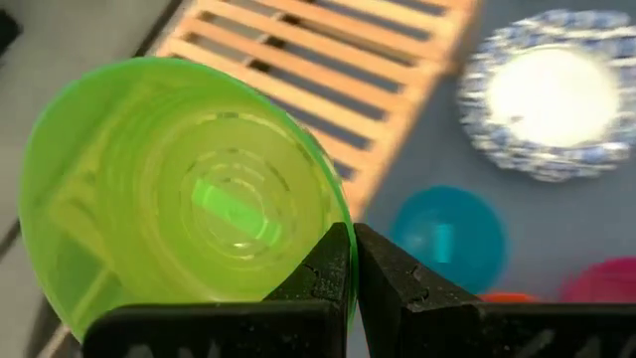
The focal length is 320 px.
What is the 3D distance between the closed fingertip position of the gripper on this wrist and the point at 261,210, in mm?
54

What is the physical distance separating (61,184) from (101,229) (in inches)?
0.99

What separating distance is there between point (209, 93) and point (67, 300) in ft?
0.330

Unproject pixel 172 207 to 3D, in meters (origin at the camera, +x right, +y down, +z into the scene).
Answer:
(-0.070, 0.012, 0.152)

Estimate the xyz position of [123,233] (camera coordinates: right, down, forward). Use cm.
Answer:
(-9.0, 2.4, 14.6)

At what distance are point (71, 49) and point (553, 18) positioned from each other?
2111mm

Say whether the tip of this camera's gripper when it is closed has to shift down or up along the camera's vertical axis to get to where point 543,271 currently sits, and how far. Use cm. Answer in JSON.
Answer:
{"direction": "down", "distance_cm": 8.4}

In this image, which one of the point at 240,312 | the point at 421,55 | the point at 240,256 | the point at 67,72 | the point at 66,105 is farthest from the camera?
the point at 67,72

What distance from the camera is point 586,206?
14.65 inches

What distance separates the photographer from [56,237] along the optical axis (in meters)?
0.129

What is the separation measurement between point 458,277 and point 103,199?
1.192 feet

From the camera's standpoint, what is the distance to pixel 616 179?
374 mm

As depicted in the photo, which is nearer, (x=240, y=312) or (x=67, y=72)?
(x=240, y=312)

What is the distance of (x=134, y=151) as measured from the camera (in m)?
0.140

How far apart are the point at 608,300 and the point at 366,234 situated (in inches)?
15.41

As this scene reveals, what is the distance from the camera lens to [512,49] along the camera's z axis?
1.262ft

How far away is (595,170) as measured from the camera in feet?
1.183

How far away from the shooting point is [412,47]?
0.911ft

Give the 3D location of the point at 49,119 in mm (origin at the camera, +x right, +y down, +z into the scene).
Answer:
(-97, -22, 114)

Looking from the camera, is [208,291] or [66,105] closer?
[66,105]

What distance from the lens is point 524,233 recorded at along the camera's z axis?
1.240ft

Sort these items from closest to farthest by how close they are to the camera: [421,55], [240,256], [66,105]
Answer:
[66,105] → [240,256] → [421,55]

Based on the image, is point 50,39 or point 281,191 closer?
point 281,191

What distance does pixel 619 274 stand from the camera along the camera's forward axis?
339mm

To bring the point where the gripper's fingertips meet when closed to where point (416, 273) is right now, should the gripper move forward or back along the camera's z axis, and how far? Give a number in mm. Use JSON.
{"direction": "back", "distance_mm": 40}

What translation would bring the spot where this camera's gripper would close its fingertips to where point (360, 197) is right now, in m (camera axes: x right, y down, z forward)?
(0.020, -0.007, 0.135)

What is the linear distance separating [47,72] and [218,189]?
211.9 cm
